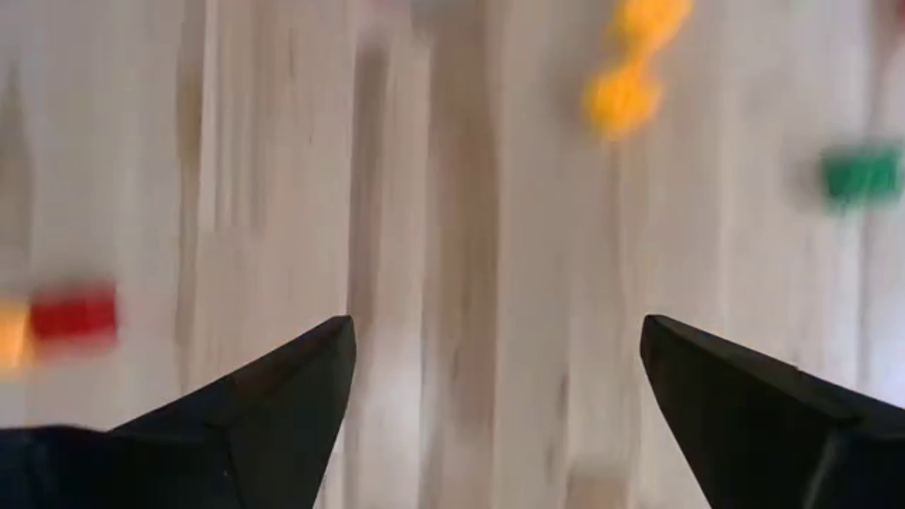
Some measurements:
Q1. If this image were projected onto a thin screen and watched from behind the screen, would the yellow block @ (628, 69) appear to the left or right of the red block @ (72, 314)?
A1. left

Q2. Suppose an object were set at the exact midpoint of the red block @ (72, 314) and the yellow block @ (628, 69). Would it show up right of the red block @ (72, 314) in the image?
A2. yes

